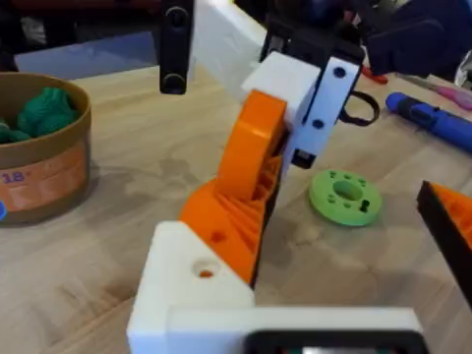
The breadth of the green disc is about 3 inches.
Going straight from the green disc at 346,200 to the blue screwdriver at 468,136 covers 13 inches.
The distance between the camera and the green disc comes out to 17 inches.
